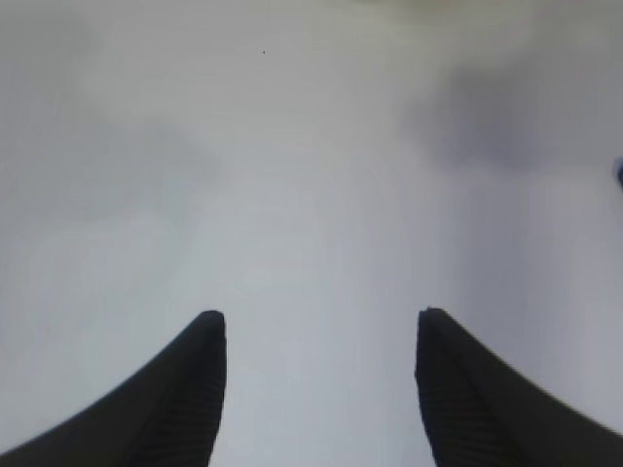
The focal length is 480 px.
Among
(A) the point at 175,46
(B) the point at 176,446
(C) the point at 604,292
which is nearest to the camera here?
(B) the point at 176,446

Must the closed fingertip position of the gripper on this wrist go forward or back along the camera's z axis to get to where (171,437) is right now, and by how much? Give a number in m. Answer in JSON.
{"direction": "back", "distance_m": 0.040}

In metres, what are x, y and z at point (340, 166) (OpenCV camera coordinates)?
(0.020, -0.036, 0.340)

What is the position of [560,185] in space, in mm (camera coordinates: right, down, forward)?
(169, -22, 328)

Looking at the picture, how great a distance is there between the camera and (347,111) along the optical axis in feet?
1.123

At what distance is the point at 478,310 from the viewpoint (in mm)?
327

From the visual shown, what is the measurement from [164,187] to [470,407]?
0.993ft

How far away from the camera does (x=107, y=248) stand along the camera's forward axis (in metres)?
0.350

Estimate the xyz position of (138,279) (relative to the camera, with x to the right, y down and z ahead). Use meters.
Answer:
(-0.125, 0.044, 0.347)

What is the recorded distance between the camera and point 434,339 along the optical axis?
102mm

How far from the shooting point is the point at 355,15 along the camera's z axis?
346mm

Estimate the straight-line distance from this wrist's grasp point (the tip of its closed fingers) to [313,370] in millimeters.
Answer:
225

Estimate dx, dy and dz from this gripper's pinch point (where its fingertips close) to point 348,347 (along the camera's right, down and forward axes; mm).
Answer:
(23, 55, 213)

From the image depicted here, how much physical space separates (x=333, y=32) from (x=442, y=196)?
0.462ft

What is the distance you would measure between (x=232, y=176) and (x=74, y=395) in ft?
0.633

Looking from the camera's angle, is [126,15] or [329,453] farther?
[126,15]

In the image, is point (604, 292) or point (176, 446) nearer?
point (176, 446)

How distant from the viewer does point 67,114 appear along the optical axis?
35.7 centimetres

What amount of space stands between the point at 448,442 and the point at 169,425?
5.5 centimetres

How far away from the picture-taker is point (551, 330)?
32.3cm

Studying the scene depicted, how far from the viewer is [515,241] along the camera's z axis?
32.8cm

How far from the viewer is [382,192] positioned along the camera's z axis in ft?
1.105

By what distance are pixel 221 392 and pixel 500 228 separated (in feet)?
0.868

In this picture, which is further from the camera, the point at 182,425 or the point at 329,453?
the point at 329,453

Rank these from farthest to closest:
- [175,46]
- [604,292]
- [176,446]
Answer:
[175,46] > [604,292] > [176,446]

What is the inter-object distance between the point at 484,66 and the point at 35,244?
34.7cm

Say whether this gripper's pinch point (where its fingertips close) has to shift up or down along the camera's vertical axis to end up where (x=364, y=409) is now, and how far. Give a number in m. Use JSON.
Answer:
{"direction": "down", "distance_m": 0.096}
